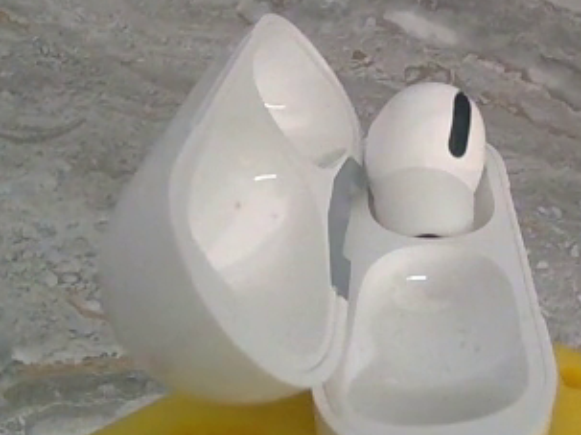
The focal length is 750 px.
If a scanner swept across the photo starting from its right edge, which would it reach first, the lid or the earbud seen at x=426, y=146?
the earbud
Going sideways from the right border of the picture to the earbud seen at x=426, y=146, would the path cross the lid's horizontal position?
no
Which side of the photo, bottom or top, should a crop start from so that the lid disappears before the earbud seen at x=426, y=146?
bottom
